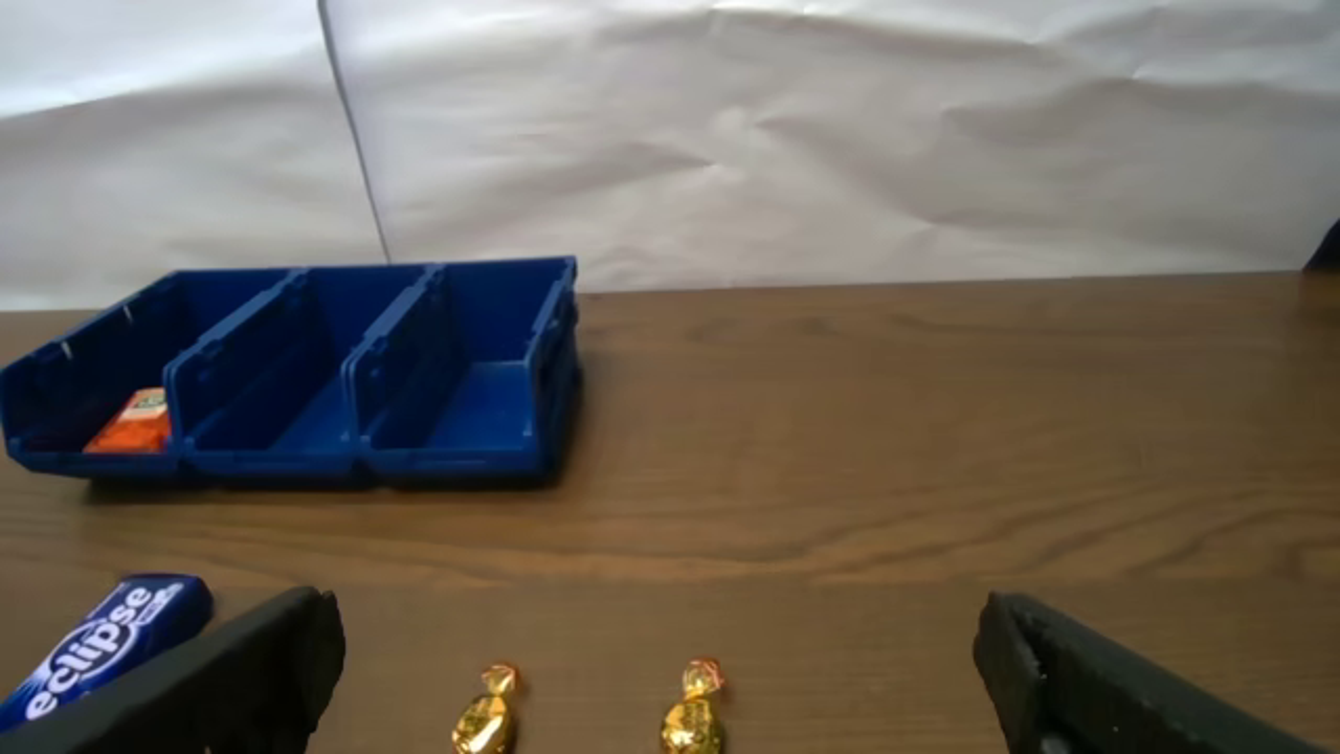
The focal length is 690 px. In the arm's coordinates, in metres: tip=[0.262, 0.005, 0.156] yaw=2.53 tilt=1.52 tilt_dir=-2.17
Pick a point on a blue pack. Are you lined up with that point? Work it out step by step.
Blue pack: pixel (105, 631)
Where the gripper would land if lowered straight down: below the picture
Gap right in the picture ≈ -0.245 m
Gap up in the picture ≈ 0.114 m
Picture right, in the arm's axes = (cos(yaw), sin(yaw)) = (cos(2.53), sin(2.53)) = (-0.819, 0.574)
Picture up, in the arm's axes = (-sin(yaw), cos(yaw)) = (-0.574, -0.819)
Move = gap right × picture right + gap up × picture up = -0.245 × (-0.819, 0.574) + 0.114 × (-0.574, -0.819) = (0.135, -0.234) m
New position = tip + move = (0.262, 0.005) + (0.135, -0.234) = (0.397, -0.229) m
Length of the move = √(0.135² + (-0.234)²) = 0.270 m
Lined up (within 0.02 m)? 0.270 ≥ 0.02, so no
